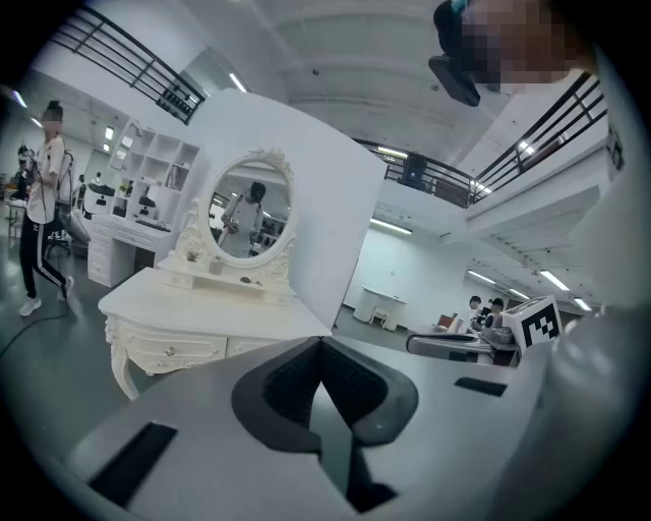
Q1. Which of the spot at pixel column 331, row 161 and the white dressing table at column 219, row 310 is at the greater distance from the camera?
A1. The spot at pixel column 331, row 161.

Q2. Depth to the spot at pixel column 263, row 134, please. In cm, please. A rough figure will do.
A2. 135 cm.

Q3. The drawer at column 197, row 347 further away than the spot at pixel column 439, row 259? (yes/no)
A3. No.

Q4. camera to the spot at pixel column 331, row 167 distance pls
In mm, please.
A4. 1235 mm.

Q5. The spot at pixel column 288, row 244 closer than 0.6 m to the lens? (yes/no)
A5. No.

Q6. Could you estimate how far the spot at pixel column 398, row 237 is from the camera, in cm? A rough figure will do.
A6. 376 cm.

